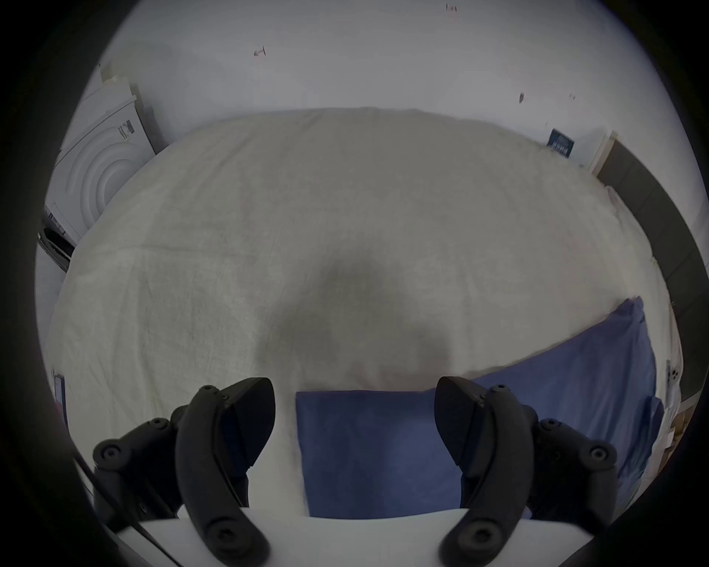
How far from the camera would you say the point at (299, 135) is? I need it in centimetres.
35.5 centimetres.

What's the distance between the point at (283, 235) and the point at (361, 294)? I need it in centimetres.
10.0 centimetres.

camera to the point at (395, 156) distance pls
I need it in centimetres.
29.2 centimetres.

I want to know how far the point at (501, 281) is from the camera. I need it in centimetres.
17.2 centimetres.

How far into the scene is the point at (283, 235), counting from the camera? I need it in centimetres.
19.7 centimetres.

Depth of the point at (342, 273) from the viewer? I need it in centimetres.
17.5 centimetres.

